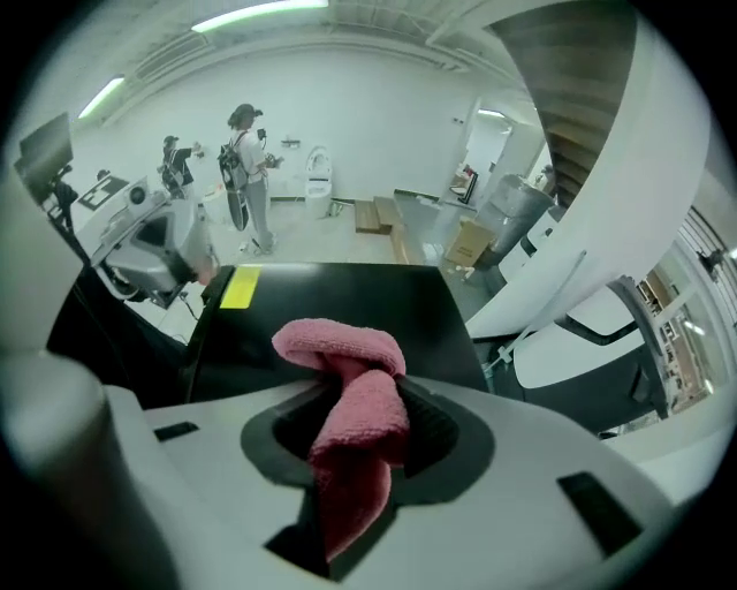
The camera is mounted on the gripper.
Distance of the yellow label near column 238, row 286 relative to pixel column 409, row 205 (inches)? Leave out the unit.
125.9
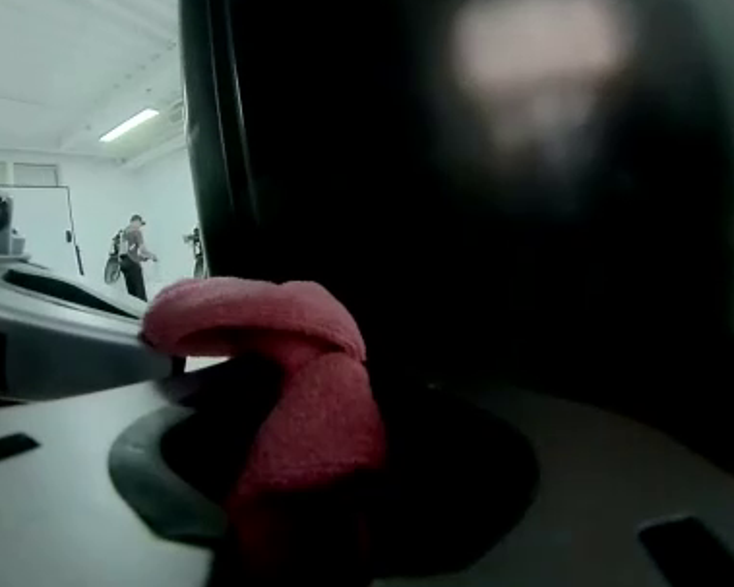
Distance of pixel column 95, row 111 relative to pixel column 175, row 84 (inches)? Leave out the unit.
49.0
